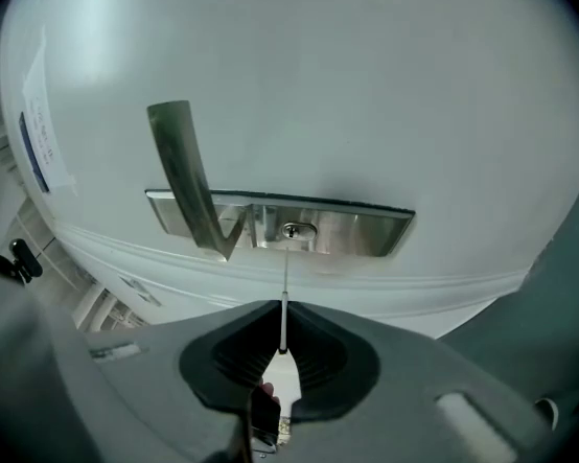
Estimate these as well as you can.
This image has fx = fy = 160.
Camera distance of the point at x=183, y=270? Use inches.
9.8 inches

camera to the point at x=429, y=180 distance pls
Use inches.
4.6 inches

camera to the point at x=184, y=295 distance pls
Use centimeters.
28.5 centimeters

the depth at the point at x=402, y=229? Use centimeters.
15.2 centimeters

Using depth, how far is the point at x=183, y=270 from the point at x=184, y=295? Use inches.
3.1 inches

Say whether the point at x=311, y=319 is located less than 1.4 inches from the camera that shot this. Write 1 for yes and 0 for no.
0

